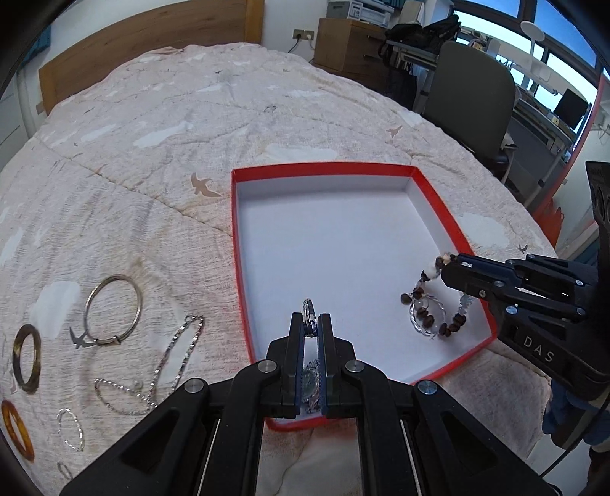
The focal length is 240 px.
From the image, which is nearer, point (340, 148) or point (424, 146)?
point (340, 148)

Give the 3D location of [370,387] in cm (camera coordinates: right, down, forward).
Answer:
(1.9, 4.0, 6.4)

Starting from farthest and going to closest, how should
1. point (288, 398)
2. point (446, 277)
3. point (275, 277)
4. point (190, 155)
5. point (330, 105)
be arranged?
point (330, 105) > point (190, 155) > point (275, 277) > point (446, 277) > point (288, 398)

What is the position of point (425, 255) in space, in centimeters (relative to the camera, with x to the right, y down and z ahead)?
(11.9, -0.5, 22.1)

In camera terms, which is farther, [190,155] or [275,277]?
[190,155]

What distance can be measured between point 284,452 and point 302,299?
115mm

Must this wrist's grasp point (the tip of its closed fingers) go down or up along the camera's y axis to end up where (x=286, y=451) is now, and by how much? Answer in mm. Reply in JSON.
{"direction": "down", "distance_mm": 87}

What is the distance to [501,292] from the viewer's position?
10.0 centimetres

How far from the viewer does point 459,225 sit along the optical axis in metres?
0.249

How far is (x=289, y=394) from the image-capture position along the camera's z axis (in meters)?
0.066

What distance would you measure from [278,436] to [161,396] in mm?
84

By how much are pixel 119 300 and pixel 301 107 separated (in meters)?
0.464

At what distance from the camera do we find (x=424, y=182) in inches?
9.21

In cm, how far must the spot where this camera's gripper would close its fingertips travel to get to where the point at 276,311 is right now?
4.8

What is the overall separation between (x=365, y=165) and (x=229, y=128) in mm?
253

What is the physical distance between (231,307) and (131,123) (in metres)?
0.526

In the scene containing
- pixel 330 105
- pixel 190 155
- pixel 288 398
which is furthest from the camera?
pixel 330 105

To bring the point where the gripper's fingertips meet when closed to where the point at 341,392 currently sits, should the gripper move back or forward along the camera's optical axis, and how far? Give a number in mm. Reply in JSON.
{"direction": "back", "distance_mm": 63}

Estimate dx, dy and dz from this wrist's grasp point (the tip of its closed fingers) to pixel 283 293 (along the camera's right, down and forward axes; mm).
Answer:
(-20, -9, 49)

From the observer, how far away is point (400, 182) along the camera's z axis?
0.832 feet

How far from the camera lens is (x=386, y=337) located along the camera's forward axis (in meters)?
0.172

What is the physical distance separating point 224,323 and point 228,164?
0.206m

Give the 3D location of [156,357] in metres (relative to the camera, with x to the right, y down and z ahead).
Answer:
(-0.110, 0.070, 0.132)

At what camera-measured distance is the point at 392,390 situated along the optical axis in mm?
66

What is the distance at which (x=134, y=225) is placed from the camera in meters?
0.192

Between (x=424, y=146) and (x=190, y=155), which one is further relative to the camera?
(x=424, y=146)

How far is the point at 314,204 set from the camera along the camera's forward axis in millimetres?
234
